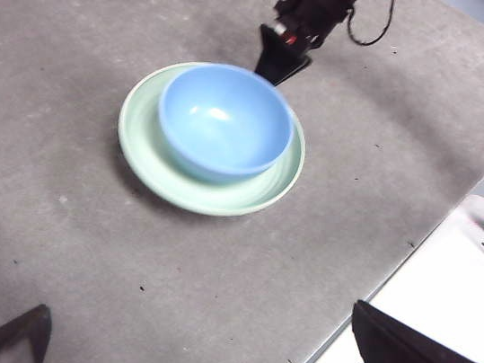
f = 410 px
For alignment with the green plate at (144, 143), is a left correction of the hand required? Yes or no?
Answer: yes
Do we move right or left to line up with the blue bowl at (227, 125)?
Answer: right
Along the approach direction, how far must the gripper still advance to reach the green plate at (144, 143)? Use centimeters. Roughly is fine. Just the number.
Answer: 35
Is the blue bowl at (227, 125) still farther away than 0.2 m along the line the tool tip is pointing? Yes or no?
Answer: yes
